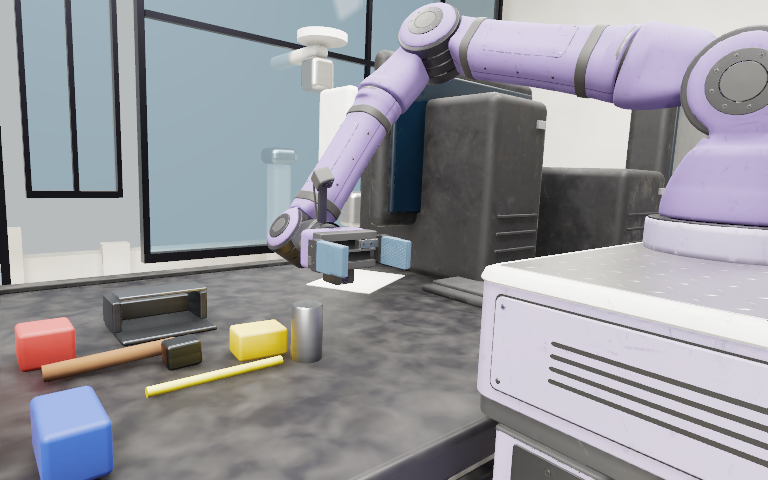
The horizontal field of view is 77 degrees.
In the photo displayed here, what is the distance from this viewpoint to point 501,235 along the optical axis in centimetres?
111.4

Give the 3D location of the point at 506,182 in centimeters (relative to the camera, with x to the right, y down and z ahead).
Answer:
(27.9, -13.1, 110.8)

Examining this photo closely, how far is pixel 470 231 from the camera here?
1120 mm

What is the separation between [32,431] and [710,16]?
3.745 m

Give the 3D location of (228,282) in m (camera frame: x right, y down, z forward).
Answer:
(-0.356, 0.097, 1.116)

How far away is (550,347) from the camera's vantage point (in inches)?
16.20

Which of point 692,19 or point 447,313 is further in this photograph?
point 692,19

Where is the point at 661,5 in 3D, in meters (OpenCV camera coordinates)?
(1.803, -1.524, 3.163)

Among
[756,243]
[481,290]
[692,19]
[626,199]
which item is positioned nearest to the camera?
[756,243]

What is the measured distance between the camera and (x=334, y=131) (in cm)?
243.3

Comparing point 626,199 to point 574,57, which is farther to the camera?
point 626,199

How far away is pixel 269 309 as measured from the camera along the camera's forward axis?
0.916 metres

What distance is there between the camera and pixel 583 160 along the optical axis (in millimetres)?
3623

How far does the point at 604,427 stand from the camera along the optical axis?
14.95 inches

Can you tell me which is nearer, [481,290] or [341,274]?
[341,274]

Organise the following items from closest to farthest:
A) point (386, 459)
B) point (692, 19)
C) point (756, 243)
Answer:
point (386, 459) → point (756, 243) → point (692, 19)

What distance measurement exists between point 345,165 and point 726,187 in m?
0.502

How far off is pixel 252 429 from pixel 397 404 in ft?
0.535

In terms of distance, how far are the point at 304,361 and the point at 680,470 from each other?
1.492 ft

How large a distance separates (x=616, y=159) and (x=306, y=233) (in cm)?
333.0

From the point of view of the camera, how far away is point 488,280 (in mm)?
458

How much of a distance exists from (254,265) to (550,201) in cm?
88.8

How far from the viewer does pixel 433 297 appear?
1.054 meters
